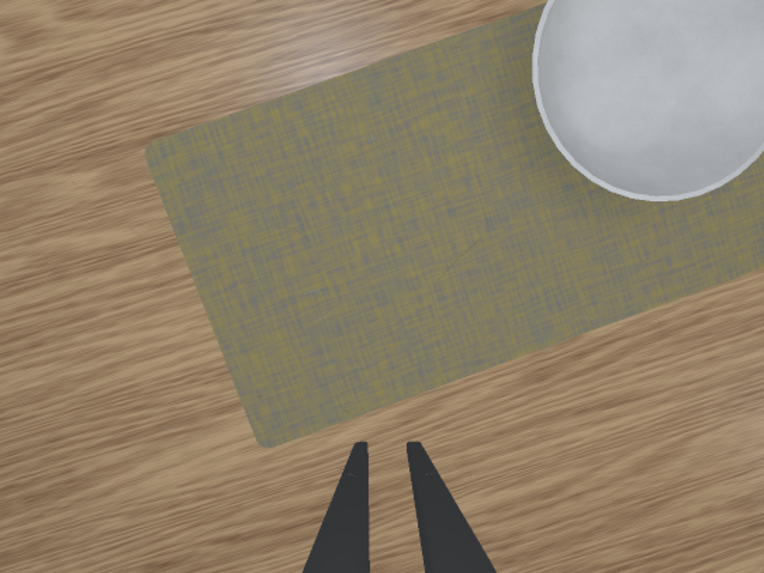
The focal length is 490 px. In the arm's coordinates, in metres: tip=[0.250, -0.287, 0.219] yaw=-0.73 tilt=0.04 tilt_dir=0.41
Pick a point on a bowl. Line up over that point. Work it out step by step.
Bowl: at (664, 62)
Where the gripper would land: (370, 314)
Error right in the picture ≈ 0.183 m
Error up in the picture ≈ 0.158 m
Picture right, in the arm's axes = (cos(yaw), sin(yaw)) = (cos(-0.73), sin(-0.73)) = (0.745, -0.667)
Picture up, in the arm's axes = (-sin(yaw), cos(yaw)) = (0.667, 0.745)
Move = error right × picture right + error up × picture up = 0.183 × (0.745, -0.667) + 0.158 × (0.667, 0.745) = (0.242, -0.004) m
New position = tip + move = (0.250, -0.287) + (0.242, -0.004) = (0.492, -0.291) m
Length of the move = √(0.242² + (-0.004)²) = 0.242 m
Lined up already (within 0.02 m)? 0.242 ≥ 0.02, so no
